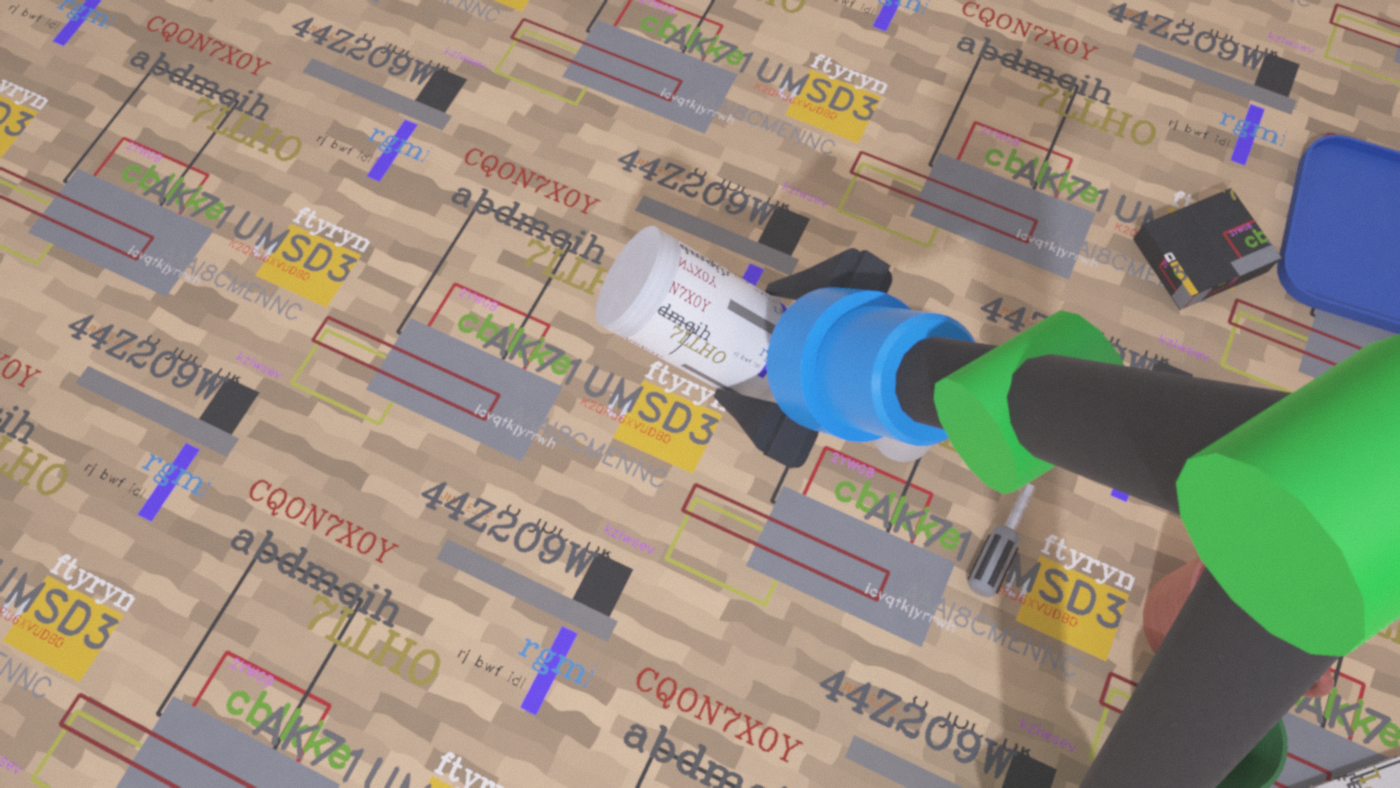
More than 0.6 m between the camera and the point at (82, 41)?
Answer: yes
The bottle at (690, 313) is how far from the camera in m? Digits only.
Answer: 0.672
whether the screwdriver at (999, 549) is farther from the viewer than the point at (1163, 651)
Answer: yes
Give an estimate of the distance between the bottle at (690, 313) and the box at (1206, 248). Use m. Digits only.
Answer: 0.506
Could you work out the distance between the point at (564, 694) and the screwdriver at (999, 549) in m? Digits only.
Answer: 0.338
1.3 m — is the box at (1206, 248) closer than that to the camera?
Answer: yes
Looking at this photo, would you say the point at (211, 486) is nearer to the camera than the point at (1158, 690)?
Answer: no
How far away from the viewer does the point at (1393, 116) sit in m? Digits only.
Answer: 1.024
